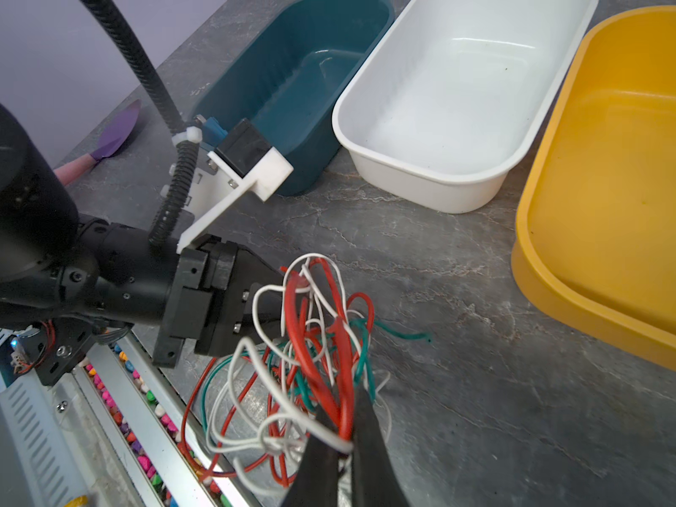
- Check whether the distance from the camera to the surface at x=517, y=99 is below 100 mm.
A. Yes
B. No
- B
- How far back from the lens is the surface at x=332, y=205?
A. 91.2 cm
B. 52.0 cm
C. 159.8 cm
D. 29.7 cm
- D
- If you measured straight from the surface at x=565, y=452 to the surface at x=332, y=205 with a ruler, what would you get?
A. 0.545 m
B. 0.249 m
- B
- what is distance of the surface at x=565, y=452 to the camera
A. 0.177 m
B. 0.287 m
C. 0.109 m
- A
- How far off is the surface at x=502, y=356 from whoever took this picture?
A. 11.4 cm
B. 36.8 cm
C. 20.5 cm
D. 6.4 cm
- C
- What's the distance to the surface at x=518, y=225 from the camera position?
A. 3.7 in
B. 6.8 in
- B
